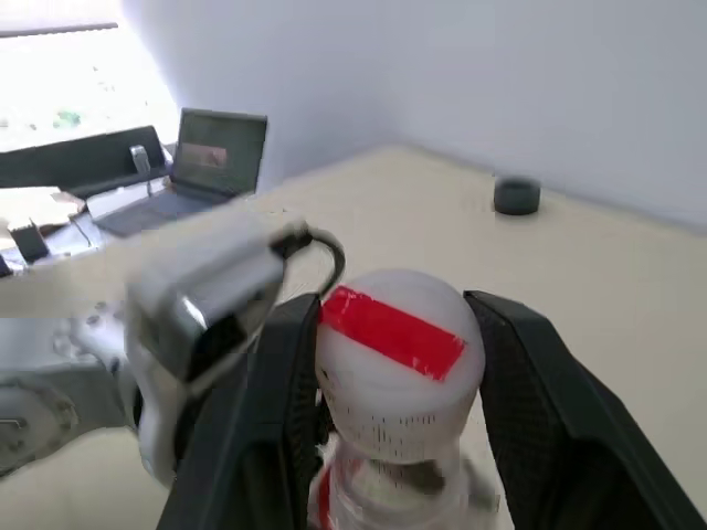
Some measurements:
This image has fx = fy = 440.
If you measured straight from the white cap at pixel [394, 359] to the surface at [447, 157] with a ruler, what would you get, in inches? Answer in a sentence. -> The estimated distance from the surface at [447, 157] to the white cap at pixel [394, 359] is 32.4 inches.
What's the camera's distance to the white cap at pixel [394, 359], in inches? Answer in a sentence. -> In this image, the depth of the white cap at pixel [394, 359] is roughly 3.3 inches.
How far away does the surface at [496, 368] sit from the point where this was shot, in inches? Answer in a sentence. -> The surface at [496, 368] lies at roughly 3.3 inches from the camera.
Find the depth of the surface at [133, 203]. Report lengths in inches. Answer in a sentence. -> The surface at [133, 203] sits 43.1 inches from the camera.
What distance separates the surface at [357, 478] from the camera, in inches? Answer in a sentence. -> Along the camera's viewing axis, the surface at [357, 478] is 4.1 inches out.
